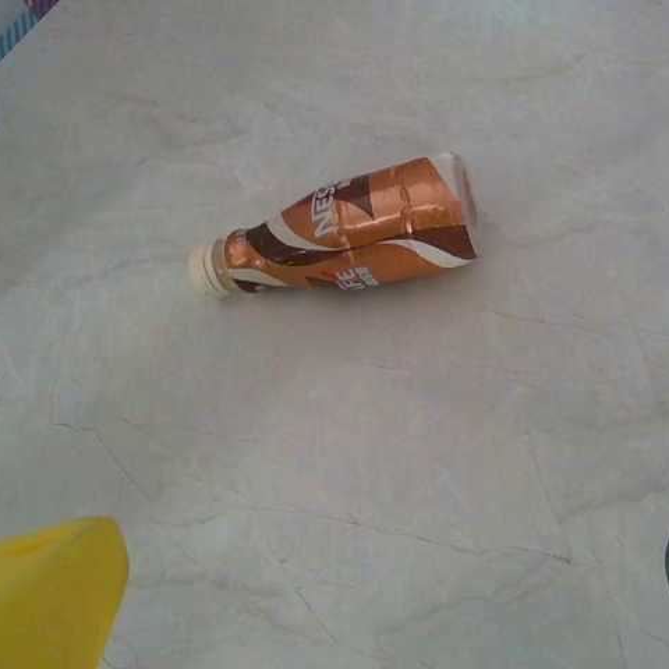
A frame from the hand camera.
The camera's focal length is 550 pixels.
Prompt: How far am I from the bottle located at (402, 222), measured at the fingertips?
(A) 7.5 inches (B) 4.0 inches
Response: (A) 7.5 inches

